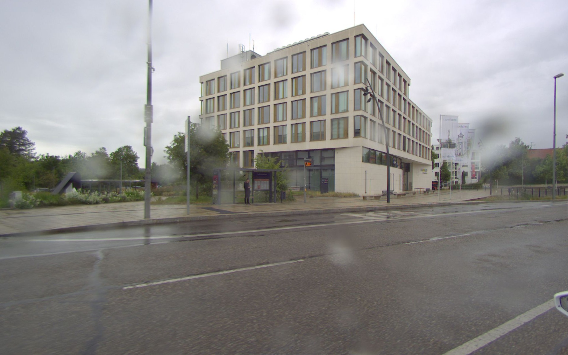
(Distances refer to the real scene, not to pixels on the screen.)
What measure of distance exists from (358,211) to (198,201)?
1104 centimetres

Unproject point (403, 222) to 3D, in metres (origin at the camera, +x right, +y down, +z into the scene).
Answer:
(4.06, 1.42, 10.12)

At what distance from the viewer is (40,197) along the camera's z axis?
19048mm

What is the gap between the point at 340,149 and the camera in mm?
38422

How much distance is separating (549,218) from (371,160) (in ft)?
92.8

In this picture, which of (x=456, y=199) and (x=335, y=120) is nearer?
(x=456, y=199)

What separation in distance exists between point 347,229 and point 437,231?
2.55 metres

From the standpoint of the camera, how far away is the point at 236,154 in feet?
162

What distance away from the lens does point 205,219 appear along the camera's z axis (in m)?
10.8

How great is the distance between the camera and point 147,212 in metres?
10.5

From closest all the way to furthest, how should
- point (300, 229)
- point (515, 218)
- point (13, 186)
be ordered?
point (300, 229) → point (515, 218) → point (13, 186)

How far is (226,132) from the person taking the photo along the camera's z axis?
50580 millimetres

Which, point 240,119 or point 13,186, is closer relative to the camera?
point 13,186

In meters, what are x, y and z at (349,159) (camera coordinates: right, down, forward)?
(8.15, -2.45, 37.32)

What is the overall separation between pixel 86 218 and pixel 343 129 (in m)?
32.0

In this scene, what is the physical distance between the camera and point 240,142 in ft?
159

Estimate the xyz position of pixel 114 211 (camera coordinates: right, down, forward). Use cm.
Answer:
(-728, 132, 1237)

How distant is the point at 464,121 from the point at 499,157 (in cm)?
5054

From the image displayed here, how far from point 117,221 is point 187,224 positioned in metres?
2.21

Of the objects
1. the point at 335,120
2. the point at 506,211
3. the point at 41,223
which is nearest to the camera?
the point at 41,223

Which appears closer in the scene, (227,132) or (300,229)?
(300,229)

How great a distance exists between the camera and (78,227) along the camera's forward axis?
9.10m

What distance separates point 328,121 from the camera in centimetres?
3893
